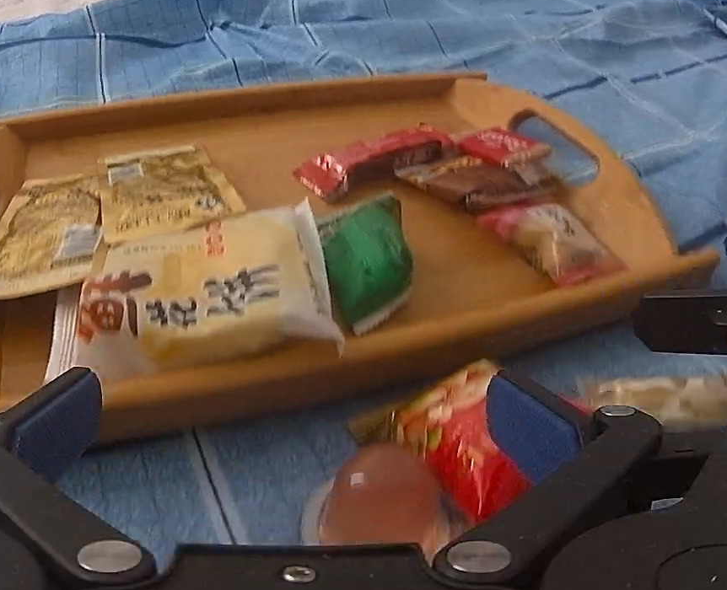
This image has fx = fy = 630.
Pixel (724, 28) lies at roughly 66.2 cm from the camera.
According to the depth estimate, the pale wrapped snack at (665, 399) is 22.7 cm from the camera.
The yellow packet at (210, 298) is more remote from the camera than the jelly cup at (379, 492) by 4.8 cm.
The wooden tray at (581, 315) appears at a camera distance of 26.1 cm.
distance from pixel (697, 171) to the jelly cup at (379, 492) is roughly 32.5 cm
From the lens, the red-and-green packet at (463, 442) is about 18.1 cm away.
